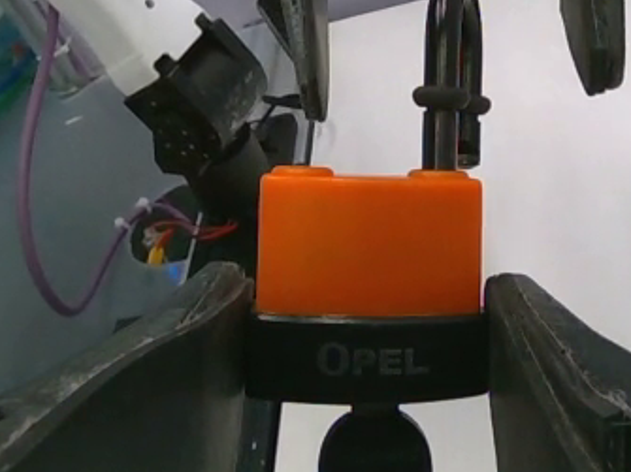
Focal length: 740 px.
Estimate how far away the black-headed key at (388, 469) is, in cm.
13.8
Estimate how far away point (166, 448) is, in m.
0.08
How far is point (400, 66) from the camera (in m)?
0.68
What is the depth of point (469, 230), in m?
0.13
